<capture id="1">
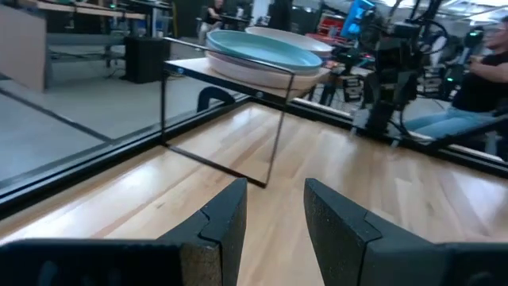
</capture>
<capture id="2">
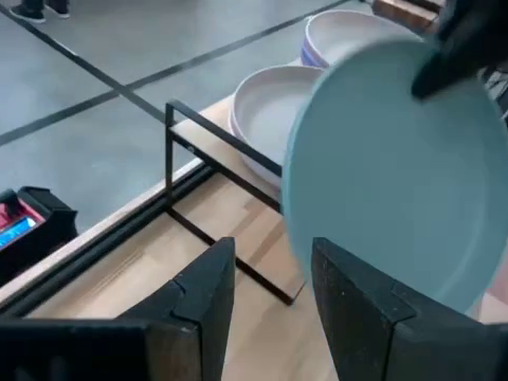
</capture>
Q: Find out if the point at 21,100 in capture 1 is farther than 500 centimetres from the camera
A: nope
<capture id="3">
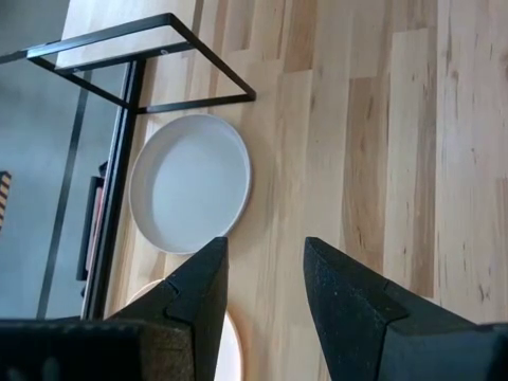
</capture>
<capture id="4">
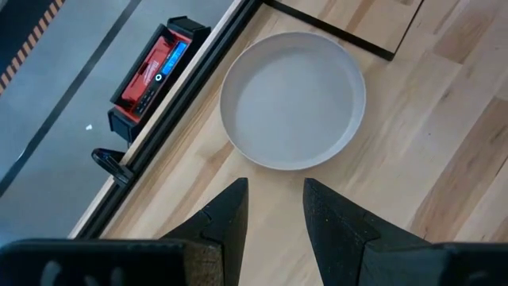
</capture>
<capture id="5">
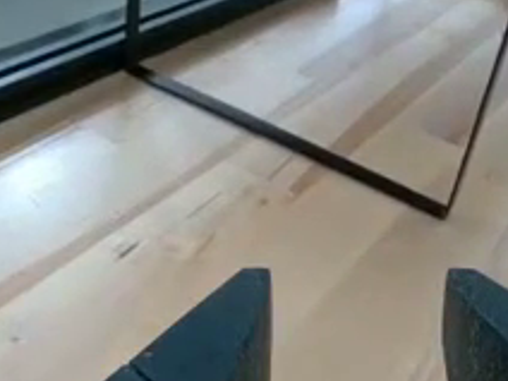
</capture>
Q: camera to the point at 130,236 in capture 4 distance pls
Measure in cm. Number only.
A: 36.5
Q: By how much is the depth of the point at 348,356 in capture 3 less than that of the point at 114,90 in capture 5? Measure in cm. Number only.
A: 35.9
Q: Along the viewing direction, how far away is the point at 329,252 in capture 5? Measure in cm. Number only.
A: 34.5
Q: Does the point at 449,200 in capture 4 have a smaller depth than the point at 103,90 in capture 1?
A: yep
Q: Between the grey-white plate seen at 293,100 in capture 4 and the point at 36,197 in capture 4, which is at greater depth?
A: point at 36,197 in capture 4
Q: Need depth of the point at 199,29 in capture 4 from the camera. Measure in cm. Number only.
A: 97.6
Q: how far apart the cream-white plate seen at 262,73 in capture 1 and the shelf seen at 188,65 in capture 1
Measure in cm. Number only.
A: 12.6
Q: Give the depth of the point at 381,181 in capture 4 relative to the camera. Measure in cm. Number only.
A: 30.3
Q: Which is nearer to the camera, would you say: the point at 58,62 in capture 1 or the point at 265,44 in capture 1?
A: point at 265,44 in capture 1
